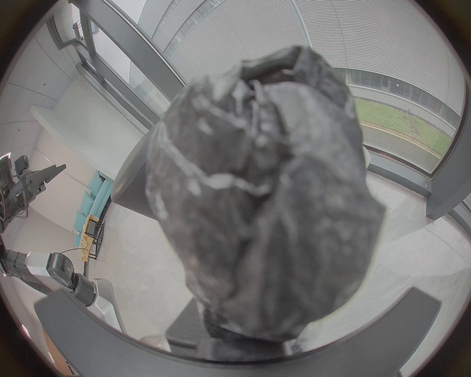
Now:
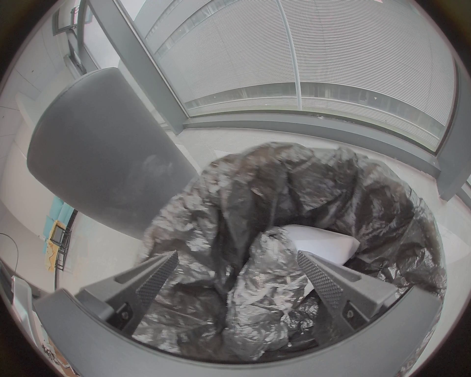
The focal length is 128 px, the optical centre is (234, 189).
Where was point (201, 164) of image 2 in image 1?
hidden
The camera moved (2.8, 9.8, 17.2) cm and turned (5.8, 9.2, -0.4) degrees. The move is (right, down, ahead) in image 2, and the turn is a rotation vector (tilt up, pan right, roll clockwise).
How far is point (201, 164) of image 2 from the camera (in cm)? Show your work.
In image 1: hidden, so can't triangulate
Depth ~ 53.9 cm
